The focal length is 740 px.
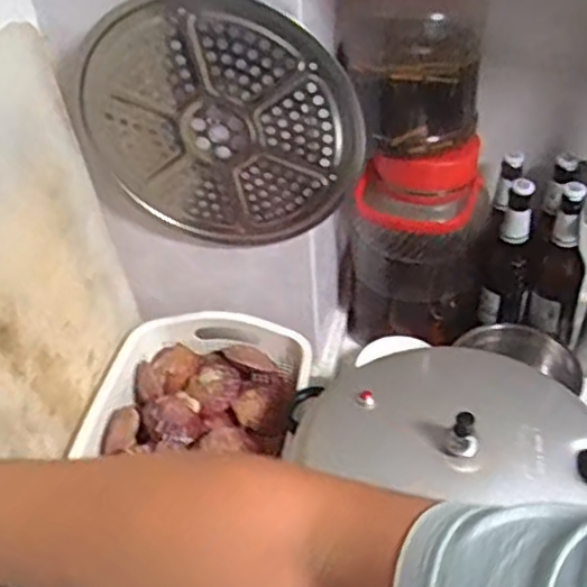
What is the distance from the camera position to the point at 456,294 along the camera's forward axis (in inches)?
38.43

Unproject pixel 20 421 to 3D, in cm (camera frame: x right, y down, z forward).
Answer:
(-25.8, 12.2, 71.3)

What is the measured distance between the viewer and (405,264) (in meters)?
0.923

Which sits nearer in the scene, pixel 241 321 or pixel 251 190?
pixel 251 190

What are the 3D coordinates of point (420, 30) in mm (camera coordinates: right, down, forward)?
(130, -266, 772)

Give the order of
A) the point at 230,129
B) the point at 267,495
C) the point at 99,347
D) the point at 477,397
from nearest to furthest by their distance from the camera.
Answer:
the point at 267,495 → the point at 477,397 → the point at 230,129 → the point at 99,347

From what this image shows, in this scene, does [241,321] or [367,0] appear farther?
[241,321]

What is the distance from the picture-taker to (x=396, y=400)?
70.6 cm

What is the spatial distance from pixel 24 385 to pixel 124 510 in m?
0.387

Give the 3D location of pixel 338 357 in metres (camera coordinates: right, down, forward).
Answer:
(0.063, 0.090, 1.032)

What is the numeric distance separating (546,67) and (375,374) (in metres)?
0.562

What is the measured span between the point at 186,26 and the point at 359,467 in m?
0.424

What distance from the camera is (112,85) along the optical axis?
74.7 centimetres

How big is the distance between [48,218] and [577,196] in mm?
582

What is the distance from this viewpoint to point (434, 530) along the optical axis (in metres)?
0.311

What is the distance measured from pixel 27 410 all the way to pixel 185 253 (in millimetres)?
274

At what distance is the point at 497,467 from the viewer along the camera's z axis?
2.049 feet

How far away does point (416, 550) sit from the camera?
307mm

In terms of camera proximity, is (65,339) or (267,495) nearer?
(267,495)

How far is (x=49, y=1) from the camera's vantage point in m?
0.719

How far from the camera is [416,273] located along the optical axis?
0.934 m

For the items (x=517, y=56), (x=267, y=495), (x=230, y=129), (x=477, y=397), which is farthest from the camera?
(x=517, y=56)

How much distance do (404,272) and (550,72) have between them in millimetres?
373
